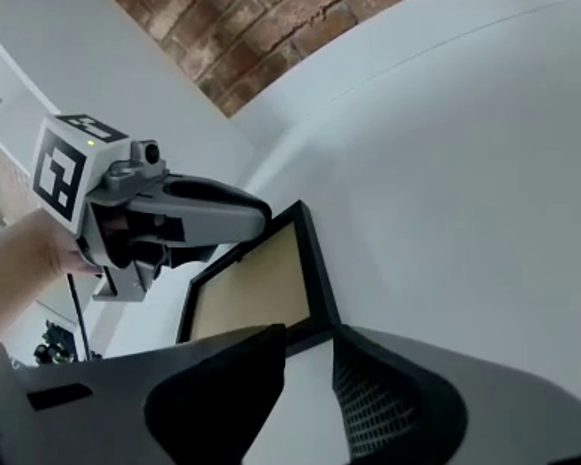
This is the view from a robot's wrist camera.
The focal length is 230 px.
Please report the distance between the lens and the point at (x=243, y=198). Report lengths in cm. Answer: Approximately 19.6 cm.
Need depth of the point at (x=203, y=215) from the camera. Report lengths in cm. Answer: Approximately 16.1 cm.
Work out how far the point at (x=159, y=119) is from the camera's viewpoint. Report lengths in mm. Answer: Approximately 290 mm.
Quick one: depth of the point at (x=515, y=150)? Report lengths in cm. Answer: Approximately 9.7 cm.
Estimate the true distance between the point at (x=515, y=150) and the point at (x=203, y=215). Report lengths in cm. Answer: Approximately 21.6 cm.
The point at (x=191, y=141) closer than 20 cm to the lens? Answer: No.
